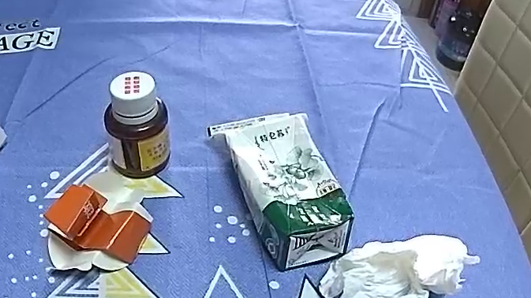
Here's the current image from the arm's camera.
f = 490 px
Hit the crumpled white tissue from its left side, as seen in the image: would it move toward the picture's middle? no
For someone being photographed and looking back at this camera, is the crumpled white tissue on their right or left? left
